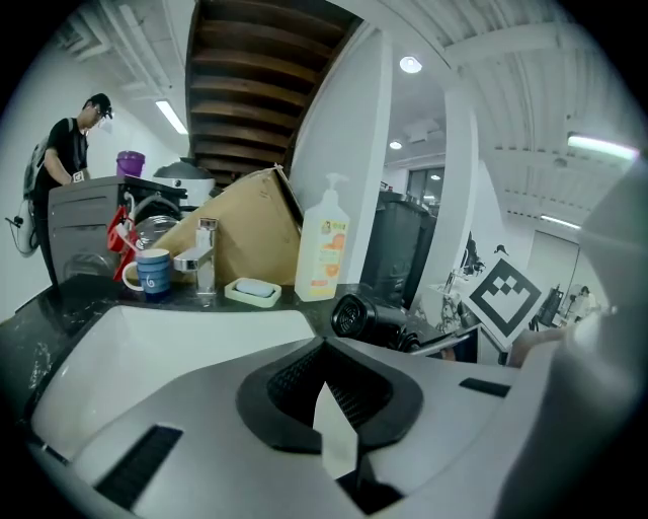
Query: Need to know if pixel (402, 237) is further from the camera than pixel (234, 351). True or false?
Result: True.
Query: how far away is pixel (396, 261) from the camera in this shot
[centimeters]
Result: I'd say 103.8 cm.
Query: Length of the straight line joining pixel (396, 261) and pixel (402, 237) (centimeters)?
Result: They're about 17.2 cm apart.
Query: For pixel (276, 167) and pixel (286, 140), which is farther from the camera?
Result: The farther one is pixel (286, 140).
Query: What's the length of the vector from pixel (276, 167) to pixel (286, 140) (centimeters)?
Result: Approximately 191.6 cm.
